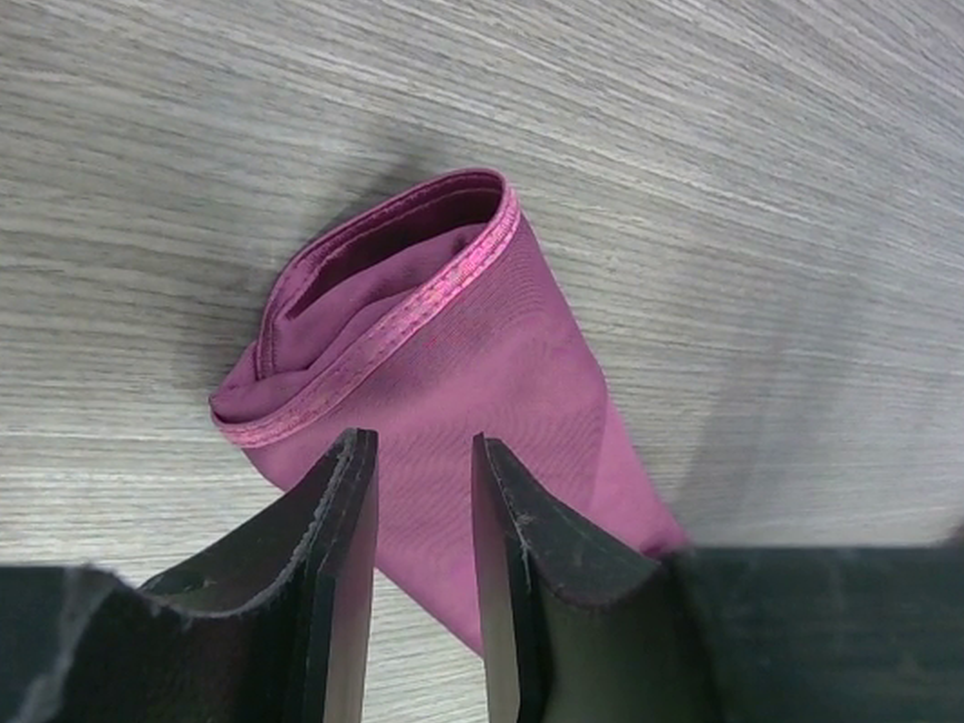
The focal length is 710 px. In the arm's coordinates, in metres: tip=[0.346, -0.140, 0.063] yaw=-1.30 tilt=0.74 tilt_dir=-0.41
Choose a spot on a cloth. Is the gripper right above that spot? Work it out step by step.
Cloth: at (423, 328)
Spot straight below the gripper: (370, 408)
Offset right in the image ≈ 0.011 m
Offset up in the image ≈ 0.020 m
Image right, in the arm's axes = (cos(yaw), sin(yaw)) = (cos(-1.30), sin(-1.30)) = (0.267, -0.964)
Image up, in the arm's axes = (-sin(yaw), cos(yaw)) = (0.964, 0.267)
Move = offset right * image right + offset up * image up = 0.011 * (0.267, -0.964) + 0.020 * (0.964, 0.267) = (0.022, -0.005) m
Goal = tip + move = (0.346, -0.140) + (0.022, -0.005) = (0.368, -0.145) m
Length of the move = sqrt(0.022^2 + (-0.005)^2) = 0.023 m
Lined up (within 0.02 m)? 0.023 >= 0.02, so no
